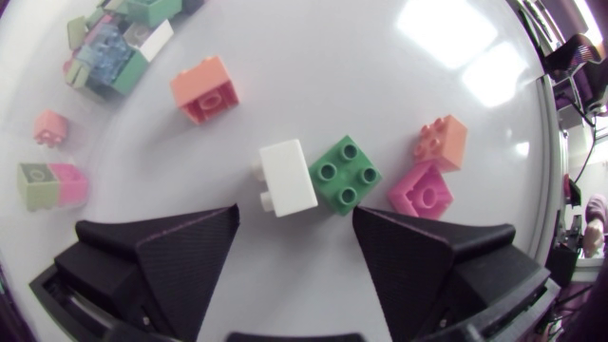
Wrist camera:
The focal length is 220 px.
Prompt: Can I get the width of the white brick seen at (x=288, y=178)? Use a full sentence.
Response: The white brick seen at (x=288, y=178) has a width of 2.0cm.

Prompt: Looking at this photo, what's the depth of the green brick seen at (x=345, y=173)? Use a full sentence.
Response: Looking through the camera, the green brick seen at (x=345, y=173) is about 10.8cm away.

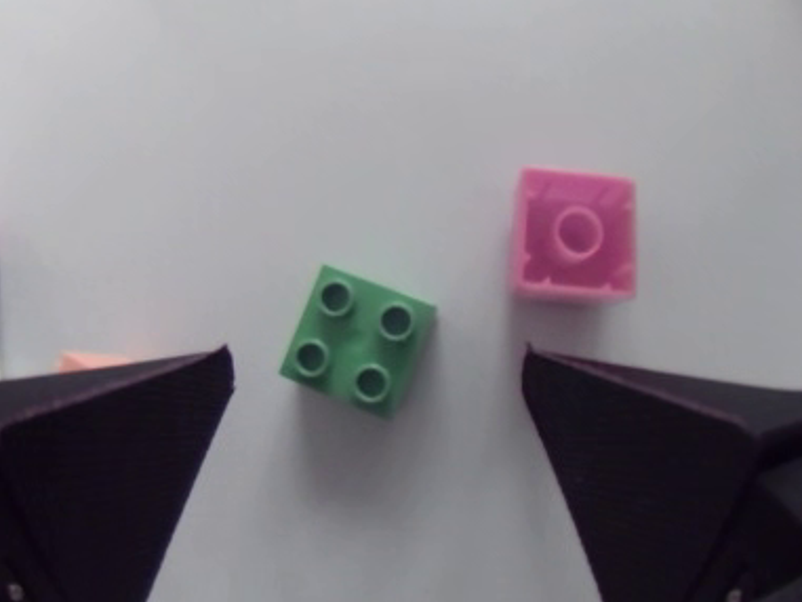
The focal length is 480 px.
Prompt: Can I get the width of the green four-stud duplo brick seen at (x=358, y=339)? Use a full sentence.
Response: The green four-stud duplo brick seen at (x=358, y=339) has a width of 3.0cm.

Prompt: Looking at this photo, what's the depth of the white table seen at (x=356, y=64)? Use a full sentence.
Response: Looking through the camera, the white table seen at (x=356, y=64) is about 15.9cm away.

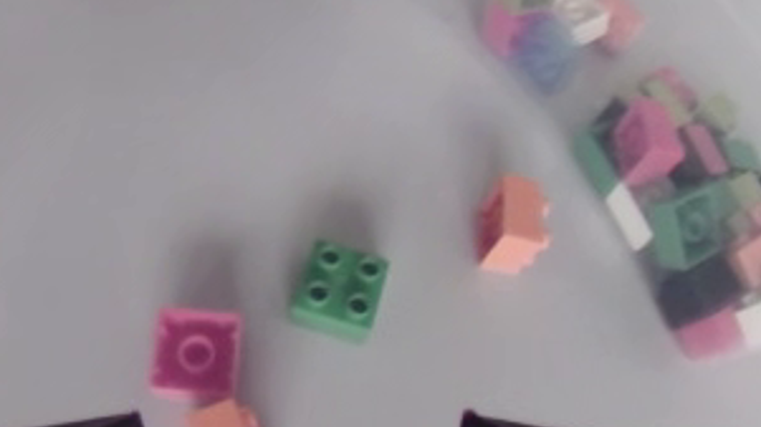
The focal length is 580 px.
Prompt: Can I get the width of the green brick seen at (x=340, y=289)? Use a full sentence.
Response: The green brick seen at (x=340, y=289) has a width of 3.2cm.

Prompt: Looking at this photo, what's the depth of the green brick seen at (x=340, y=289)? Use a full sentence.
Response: Looking through the camera, the green brick seen at (x=340, y=289) is about 22.5cm away.

